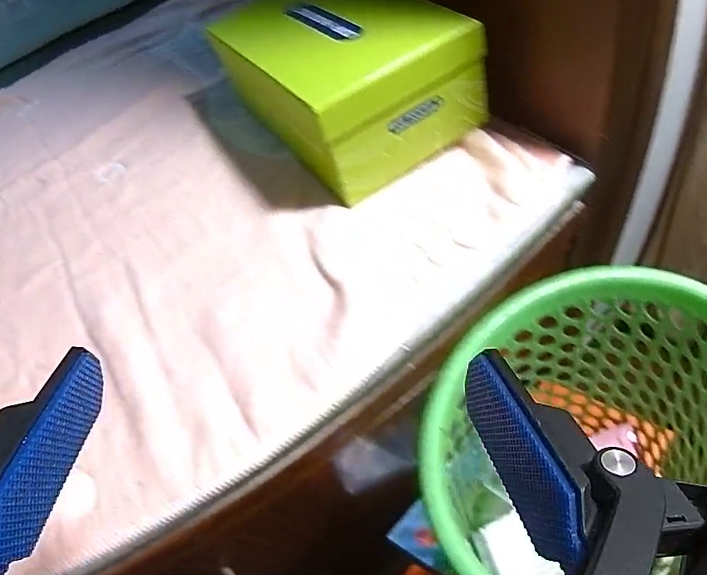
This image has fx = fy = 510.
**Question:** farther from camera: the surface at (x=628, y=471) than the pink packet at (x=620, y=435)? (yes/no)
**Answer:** No

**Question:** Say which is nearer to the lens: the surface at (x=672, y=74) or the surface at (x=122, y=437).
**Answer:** The surface at (x=122, y=437), it seems.

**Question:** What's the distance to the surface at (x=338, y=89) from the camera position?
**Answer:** Estimated at 11.5 inches.

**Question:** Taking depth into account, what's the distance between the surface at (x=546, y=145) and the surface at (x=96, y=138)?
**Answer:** They're about 16.9 inches apart.

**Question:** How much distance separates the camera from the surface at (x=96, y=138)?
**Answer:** 18.3 inches.

